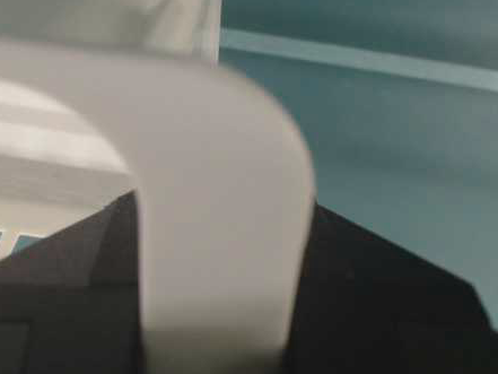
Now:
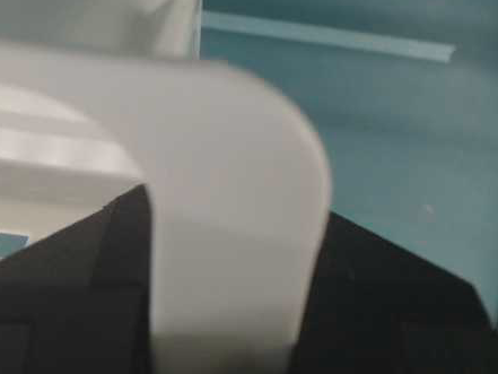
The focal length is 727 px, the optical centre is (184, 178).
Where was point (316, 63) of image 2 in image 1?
[375, 95]
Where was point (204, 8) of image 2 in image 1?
[239, 25]
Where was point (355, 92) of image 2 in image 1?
[420, 129]
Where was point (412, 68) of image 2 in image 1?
[493, 104]
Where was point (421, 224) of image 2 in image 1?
[493, 283]
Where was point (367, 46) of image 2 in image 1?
[438, 77]
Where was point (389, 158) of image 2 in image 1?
[458, 208]
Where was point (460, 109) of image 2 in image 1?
out of view
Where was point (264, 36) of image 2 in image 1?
[313, 61]
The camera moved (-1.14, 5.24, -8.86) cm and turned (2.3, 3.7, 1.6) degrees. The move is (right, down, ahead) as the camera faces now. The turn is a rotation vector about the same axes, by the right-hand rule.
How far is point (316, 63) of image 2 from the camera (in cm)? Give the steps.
Match in image 1: (375, 95)
Lens distortion: small
Without the rotation = (375, 95) rotated by (-2.3, -3.7, -1.6) degrees = (323, 121)
Disparity in y = 121 − 63 = 58 px
Pixels from centre = 121 − 178 = -57 px
Depth = (focal length × move down − pixels from centre × move ahead) ÷ disparity = (727 × 5.24 − (-57) × (-8.86)) ÷ 58 = (3809.48 − 505.02) ÷ 58 = 3304.46 ÷ 58 = 57.0 cm
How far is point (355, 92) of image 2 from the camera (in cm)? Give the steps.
Match in image 1: (420, 129)
Lens distortion: small
Without the rotation = (420, 129) rotated by (-2.3, -3.7, -1.6) degrees = (368, 153)
Disparity in y = 153 − 92 = 61 px
Pixels from centre = 153 − 178 = -25 px
Depth = (focal length × move down − pixels from centre × move ahead) ÷ disparity = (727 × 5.24 − (-25) × (-8.86)) ÷ 61 = (3809.48 − 221.5) ÷ 61 = 3587.98 ÷ 61 = 58.8 cm
